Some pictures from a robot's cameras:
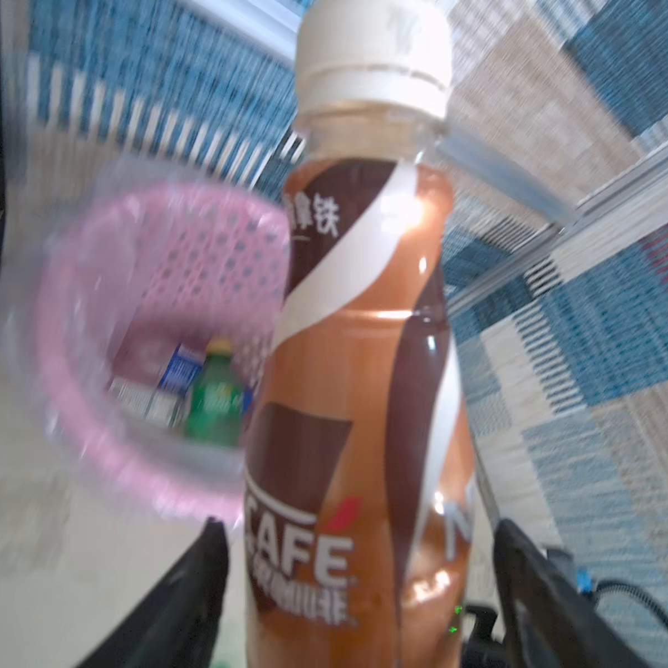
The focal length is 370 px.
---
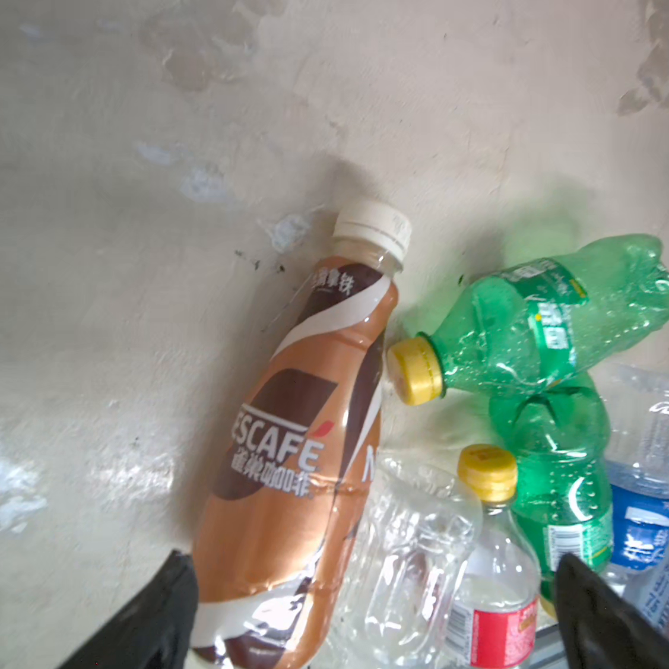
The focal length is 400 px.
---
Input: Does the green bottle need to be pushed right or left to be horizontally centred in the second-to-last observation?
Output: Right
